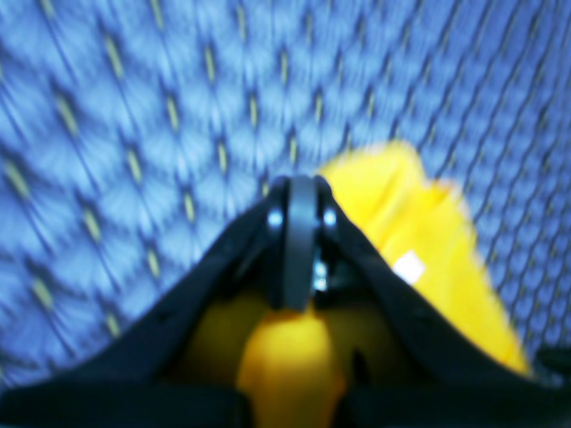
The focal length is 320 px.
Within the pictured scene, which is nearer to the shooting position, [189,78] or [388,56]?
[189,78]

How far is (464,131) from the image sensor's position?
0.773 feet

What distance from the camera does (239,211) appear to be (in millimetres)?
158

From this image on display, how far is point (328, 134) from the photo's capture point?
0.181 m

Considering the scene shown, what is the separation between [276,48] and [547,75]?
11.07 inches

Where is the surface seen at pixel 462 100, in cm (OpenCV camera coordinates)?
(13.0, -8.3, 23.4)

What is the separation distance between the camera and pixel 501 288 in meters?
0.261

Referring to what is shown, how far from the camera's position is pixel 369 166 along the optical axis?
18.7 centimetres

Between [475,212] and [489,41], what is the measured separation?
5.33 inches

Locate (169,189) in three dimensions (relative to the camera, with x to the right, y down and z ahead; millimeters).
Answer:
(-51, -11, 144)

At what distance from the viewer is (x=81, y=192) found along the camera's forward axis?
128mm

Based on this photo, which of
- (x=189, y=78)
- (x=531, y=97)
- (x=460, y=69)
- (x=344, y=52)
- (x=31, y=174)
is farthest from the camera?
(x=531, y=97)

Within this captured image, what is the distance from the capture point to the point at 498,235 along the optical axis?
0.846 feet

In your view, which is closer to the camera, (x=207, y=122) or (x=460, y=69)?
(x=207, y=122)

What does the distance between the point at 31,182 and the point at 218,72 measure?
0.089 meters

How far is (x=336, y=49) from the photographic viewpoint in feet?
0.598

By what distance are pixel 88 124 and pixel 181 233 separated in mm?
57

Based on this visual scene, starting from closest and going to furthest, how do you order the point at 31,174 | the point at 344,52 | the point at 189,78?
1. the point at 31,174
2. the point at 189,78
3. the point at 344,52

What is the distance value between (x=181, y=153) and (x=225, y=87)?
0.038 m

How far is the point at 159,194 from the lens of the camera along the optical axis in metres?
0.142

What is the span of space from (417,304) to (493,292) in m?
0.241

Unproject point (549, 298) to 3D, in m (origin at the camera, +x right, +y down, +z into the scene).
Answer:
(0.249, 0.079, 0.295)

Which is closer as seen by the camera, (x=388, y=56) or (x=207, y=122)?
(x=207, y=122)
